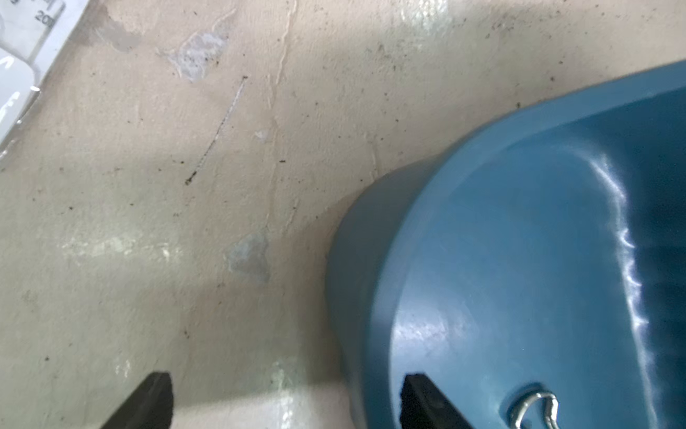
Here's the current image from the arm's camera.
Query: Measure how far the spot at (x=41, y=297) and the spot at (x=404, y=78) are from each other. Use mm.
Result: Straight line: 143 mm.
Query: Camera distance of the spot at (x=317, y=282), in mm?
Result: Roughly 130 mm from the viewpoint.
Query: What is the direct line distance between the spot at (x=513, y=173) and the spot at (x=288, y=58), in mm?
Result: Around 98 mm, point to point.
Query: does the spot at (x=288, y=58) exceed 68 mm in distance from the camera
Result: yes
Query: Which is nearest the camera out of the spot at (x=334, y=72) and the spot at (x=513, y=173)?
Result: I'd say the spot at (x=334, y=72).
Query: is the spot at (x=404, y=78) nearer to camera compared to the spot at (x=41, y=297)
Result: no
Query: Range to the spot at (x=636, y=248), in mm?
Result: The camera is 169 mm from the spot at (x=636, y=248).
